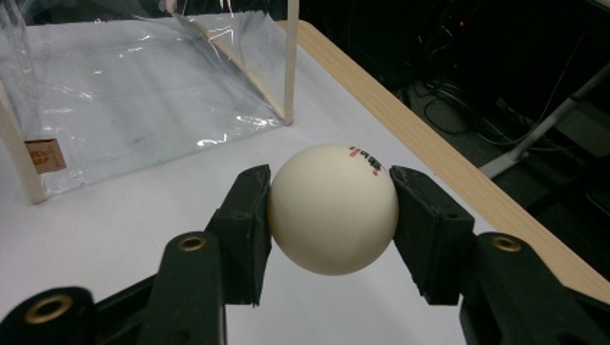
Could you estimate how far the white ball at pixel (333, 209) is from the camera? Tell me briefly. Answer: 82 millimeters.
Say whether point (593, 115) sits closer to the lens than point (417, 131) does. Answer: No.
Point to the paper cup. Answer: No paper cup in view, so I can't say.
